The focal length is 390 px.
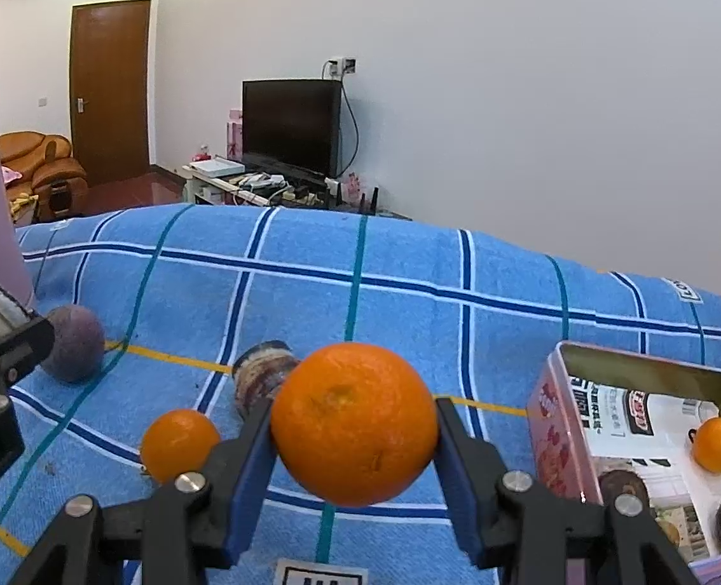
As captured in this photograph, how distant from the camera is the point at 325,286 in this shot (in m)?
0.266

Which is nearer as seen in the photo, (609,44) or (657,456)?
(657,456)

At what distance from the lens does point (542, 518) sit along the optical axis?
6.0cm

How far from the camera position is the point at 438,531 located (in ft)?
0.481

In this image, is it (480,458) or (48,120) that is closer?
(480,458)

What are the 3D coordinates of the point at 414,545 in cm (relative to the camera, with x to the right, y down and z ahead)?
(2.4, 10.8, 14.0)

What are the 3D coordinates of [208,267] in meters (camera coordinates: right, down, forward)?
(-0.110, -0.019, 0.269)

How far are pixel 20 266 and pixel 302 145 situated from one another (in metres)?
1.629

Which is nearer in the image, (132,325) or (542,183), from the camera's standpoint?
(132,325)

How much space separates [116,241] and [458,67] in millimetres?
1349

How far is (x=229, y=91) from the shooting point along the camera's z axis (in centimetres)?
232.2

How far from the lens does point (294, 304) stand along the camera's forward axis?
0.847 ft

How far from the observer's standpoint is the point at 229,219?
0.295m

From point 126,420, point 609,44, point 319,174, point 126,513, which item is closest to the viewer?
point 126,513

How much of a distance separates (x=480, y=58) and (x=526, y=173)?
446 mm

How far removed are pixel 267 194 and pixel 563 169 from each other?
123.2 centimetres

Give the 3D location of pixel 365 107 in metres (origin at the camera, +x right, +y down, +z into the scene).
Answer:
(0.027, -0.812, 1.578)

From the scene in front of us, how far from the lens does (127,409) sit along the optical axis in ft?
0.615

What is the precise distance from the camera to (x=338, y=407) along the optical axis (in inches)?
3.65

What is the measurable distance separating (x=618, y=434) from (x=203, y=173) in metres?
2.226

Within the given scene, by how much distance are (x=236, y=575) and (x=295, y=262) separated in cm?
20.5

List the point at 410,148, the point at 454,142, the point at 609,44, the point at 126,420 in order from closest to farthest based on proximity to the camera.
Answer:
the point at 126,420 → the point at 609,44 → the point at 454,142 → the point at 410,148

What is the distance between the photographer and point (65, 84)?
268.5 centimetres
